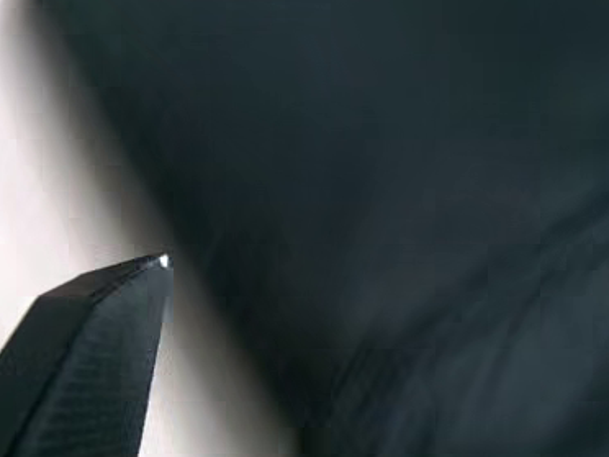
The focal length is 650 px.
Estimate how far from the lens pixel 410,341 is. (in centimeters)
16 centimeters.

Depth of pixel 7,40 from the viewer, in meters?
0.25 meters.

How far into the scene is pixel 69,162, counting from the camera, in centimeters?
22 centimeters.

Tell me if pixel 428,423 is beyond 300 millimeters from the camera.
No.

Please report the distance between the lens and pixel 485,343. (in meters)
0.16 meters.

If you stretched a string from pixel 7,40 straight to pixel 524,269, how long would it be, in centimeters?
21 centimeters.

